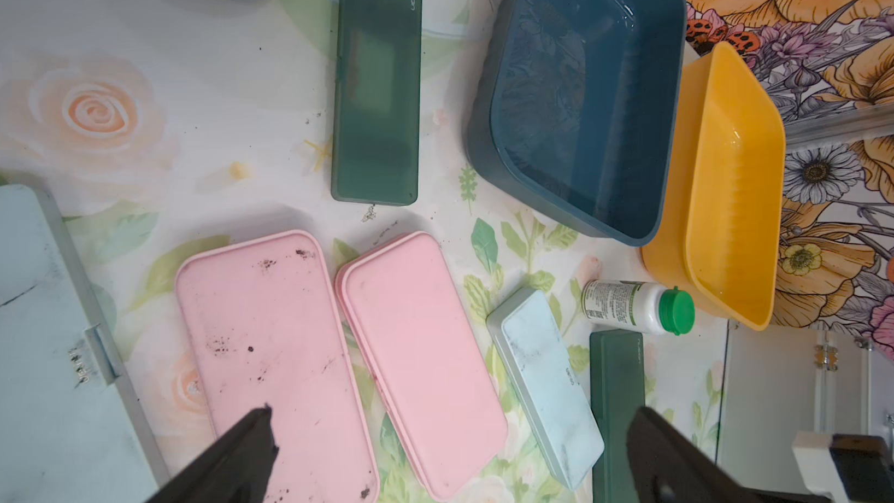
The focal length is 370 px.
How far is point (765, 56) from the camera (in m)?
0.62
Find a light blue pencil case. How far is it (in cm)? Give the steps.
Position in the image: (523, 327)
Endpoints: (509, 296), (586, 474)
Span in the image = √((586 - 509)² + (474 - 296)²) = 194 px
True span ≈ 19.9 cm
Depth = focal length · true span / span in the image = 370 · 19.9 / 194 = 38.0 cm
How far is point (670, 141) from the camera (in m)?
0.42
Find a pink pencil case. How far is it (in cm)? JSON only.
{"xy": [253, 291], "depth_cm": 23.6}
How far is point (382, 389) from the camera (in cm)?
27.7
